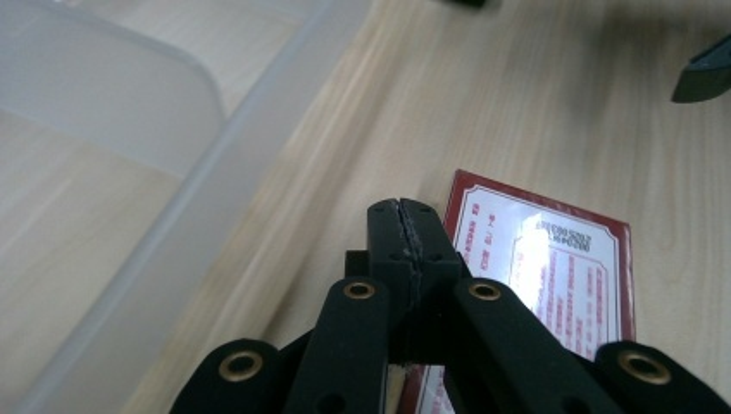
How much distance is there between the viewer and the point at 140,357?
0.334 feet

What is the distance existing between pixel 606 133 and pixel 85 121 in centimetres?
22.1

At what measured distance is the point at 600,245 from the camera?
0.11 meters

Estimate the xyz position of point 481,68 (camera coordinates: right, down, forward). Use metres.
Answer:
(0.057, -0.069, 0.184)

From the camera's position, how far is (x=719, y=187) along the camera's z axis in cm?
16.3

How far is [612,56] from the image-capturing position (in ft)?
0.66

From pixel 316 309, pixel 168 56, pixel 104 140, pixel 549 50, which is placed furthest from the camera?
pixel 549 50

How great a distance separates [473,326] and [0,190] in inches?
6.21

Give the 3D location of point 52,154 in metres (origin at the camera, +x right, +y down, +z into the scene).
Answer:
(-0.114, -0.019, 0.135)

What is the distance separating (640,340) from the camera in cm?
12.6

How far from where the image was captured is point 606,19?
8.50 inches

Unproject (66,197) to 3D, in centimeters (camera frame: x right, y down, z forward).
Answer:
(-10.3, -0.3, 12.8)

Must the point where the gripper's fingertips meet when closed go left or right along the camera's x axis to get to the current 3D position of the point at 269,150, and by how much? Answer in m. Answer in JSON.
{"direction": "left", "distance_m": 0.043}

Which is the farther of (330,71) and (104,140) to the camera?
(330,71)

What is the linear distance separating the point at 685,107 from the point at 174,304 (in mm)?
242

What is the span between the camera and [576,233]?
4.55 inches

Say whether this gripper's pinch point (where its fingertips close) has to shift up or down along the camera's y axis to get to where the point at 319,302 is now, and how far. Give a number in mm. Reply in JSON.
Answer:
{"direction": "down", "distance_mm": 23}

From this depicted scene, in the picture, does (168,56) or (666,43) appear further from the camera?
(666,43)

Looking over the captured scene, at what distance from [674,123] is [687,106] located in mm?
17

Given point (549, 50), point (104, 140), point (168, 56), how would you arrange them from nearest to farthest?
point (104, 140)
point (168, 56)
point (549, 50)

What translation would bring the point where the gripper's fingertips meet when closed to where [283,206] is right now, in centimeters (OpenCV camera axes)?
(-3.9, -0.8, 2.3)

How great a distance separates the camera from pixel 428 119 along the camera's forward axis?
0.16 metres

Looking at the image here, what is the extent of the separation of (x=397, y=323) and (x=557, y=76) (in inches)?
6.59

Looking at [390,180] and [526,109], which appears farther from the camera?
[526,109]

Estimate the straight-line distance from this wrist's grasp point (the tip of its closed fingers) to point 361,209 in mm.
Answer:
29

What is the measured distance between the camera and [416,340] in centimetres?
7.9

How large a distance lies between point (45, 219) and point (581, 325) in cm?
16.3
